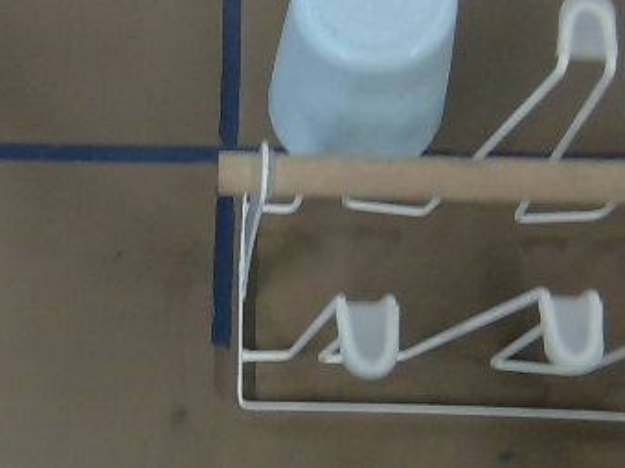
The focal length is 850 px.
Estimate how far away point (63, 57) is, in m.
0.47
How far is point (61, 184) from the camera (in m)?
0.46
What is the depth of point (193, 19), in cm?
46.6
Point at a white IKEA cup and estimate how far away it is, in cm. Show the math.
Pixel: (364, 52)
Opposite edges: (284, 31), (451, 54)
Apparent size = √((451 - 284)² + (54 - 31)²) = 169 px
Real size ≈ 6.3 cm
Distance = focal length × real size / apparent size = 850 × 6.3 / 169 = 31.7 cm
